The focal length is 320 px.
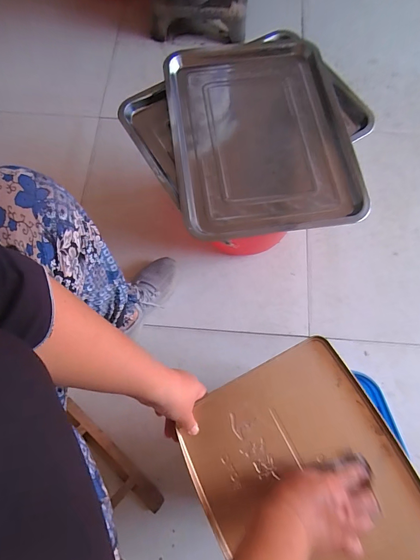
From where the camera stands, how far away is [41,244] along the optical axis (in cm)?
33.5

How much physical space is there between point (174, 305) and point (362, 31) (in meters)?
1.01

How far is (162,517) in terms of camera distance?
2.173 feet

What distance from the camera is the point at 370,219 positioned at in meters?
0.84

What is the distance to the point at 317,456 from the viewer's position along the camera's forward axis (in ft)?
1.53

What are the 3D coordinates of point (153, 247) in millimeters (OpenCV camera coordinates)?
(-146, -84, 842)

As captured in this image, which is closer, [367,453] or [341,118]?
[367,453]

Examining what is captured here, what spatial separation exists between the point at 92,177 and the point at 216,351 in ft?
2.01

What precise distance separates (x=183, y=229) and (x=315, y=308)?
1.238ft

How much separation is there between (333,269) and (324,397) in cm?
40.9

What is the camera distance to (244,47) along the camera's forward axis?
1.944 ft

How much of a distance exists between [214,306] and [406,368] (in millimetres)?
455

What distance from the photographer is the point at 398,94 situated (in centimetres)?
95.4

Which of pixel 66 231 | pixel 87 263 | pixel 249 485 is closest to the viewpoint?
pixel 66 231

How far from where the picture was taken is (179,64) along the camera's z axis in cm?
58.3

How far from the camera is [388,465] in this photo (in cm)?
46.5

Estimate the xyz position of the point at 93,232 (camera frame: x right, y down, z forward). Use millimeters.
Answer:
(-157, -64, 436)

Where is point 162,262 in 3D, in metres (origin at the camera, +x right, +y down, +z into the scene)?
(-0.112, -0.041, 0.770)

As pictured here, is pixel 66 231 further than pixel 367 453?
No

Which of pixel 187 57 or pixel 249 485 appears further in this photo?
pixel 187 57

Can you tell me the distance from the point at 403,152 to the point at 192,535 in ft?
3.46

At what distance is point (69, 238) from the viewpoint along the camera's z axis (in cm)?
36.6

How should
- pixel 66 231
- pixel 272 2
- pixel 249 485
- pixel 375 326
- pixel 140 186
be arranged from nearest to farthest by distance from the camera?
1. pixel 66 231
2. pixel 249 485
3. pixel 375 326
4. pixel 140 186
5. pixel 272 2
